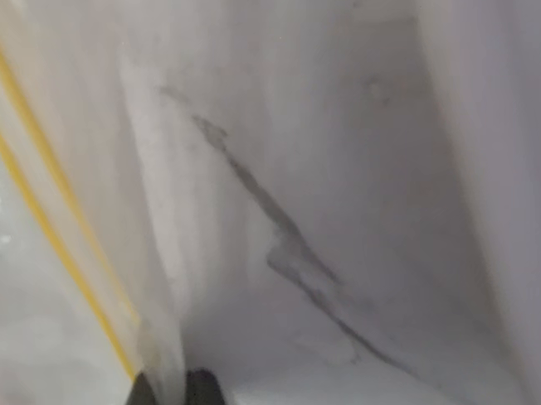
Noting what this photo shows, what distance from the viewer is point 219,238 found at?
0.276ft

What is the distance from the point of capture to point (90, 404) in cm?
10.1

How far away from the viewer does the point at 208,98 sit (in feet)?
0.231

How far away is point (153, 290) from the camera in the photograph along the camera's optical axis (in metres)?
0.088

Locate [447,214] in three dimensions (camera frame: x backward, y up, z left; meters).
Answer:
(-0.080, -0.001, -0.023)

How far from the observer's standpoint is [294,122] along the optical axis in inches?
2.85

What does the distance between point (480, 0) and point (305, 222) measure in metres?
0.036

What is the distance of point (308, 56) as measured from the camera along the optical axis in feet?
0.219

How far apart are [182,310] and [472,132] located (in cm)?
5.0

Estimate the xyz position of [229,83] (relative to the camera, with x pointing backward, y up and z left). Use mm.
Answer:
(-69, 14, 5)

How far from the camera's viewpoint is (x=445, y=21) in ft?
0.208

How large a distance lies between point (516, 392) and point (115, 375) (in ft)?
0.208

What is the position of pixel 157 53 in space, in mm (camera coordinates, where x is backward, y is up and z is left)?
(-66, 17, 14)

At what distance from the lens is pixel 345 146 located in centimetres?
7.4

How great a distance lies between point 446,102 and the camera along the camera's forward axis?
0.229 ft
